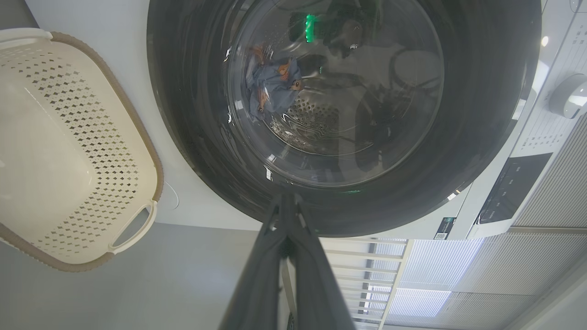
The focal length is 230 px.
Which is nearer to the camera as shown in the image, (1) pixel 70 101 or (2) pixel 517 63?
(2) pixel 517 63

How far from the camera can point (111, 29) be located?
29.9 cm

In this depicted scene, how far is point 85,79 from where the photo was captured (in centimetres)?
31.7

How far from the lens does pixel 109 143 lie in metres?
0.391

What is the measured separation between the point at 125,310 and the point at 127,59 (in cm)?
51.0

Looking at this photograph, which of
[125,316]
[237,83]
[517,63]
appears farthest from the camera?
[125,316]

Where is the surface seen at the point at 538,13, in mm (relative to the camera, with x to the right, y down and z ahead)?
(230, -138, 194)

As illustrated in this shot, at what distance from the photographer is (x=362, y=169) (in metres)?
0.369

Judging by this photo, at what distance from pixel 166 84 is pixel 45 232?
1.050 ft

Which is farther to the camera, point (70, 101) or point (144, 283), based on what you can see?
point (144, 283)

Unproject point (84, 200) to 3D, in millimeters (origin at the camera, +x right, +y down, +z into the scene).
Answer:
(-394, 77, 408)

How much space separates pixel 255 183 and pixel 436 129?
0.275m

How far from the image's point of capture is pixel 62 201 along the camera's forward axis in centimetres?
37.7

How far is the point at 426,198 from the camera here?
33.2 cm

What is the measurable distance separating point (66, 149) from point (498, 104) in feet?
2.111

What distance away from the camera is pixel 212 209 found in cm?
47.9

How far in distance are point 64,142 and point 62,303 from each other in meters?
0.275

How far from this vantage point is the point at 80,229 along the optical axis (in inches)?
13.93

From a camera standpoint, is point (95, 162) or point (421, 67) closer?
point (421, 67)

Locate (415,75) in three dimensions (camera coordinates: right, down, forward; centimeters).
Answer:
(15.7, -10.8, 28.8)

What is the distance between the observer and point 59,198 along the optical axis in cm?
37.2

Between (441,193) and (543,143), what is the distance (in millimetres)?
159

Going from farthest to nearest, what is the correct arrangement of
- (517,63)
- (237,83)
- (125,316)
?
(125,316) → (237,83) → (517,63)
